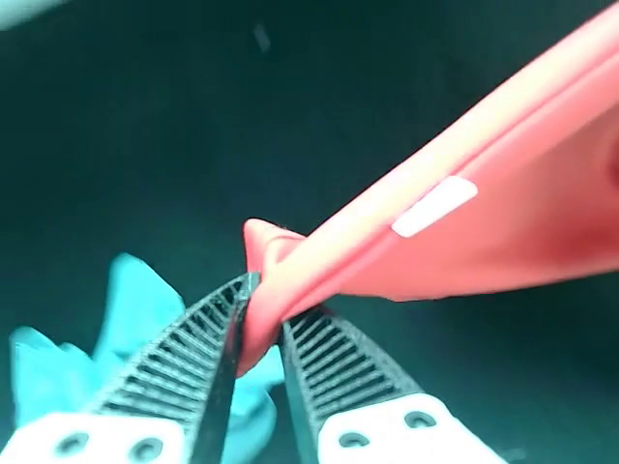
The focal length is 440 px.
Estimate how far the spot at (x=418, y=307) lies from the spot at (x=327, y=174) in the physical scene. Use cm. Tell me briefly.
My estimate is 14.0 centimetres.
Which one is deeper in the image, the spot at (x=143, y=162) or the spot at (x=468, y=356)? Tell me briefly.
That's the spot at (x=143, y=162).
Which one is more distant from the lens: the spot at (x=418, y=307) or the spot at (x=265, y=96)? Tell me briefly.
My answer is the spot at (x=265, y=96).
The spot at (x=468, y=356) to the spot at (x=190, y=144), how far, in cm? Tell me briefly.
Estimated: 30.1 centimetres.
Distance of the spot at (x=190, y=144) from camera < 20 centimetres? Reply YES or NO.
NO.
Work out which of the spot at (x=218, y=304) and the spot at (x=327, y=174) is closer to the camera. Tell me briefly.
Looks like the spot at (x=218, y=304).
